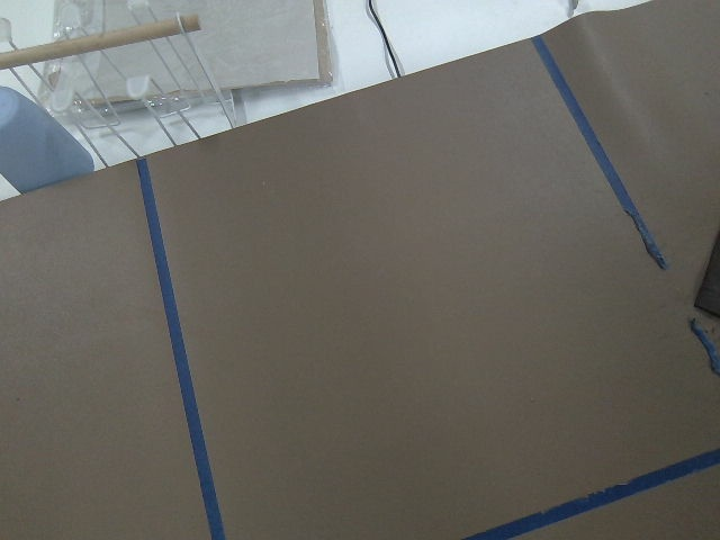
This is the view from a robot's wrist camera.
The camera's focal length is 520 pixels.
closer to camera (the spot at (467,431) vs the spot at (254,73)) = spot at (467,431)
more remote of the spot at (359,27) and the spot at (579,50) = spot at (359,27)
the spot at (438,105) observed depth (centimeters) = 50
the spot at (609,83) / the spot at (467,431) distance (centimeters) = 35
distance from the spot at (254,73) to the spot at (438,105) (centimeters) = 25
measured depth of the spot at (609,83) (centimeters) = 50
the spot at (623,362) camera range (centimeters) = 41
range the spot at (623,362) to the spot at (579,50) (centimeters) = 30
